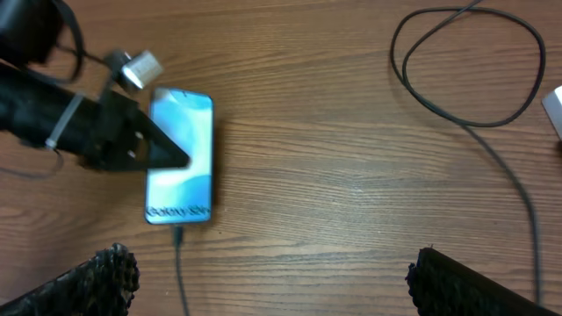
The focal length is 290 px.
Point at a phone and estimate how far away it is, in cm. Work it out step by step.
Position in the image: (178, 185)
Edges: (177, 223), (182, 91)
Apparent size = sqrt((182 - 177)^2 + (223 - 91)^2) = 132 px
Physical size ≈ 15.8 cm
Distance = focal length * physical size / apparent size = 290 * 15.8 / 132 = 34.7 cm
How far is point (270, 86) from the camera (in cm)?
43.1
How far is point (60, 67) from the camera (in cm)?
53.0
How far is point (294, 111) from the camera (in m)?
0.411
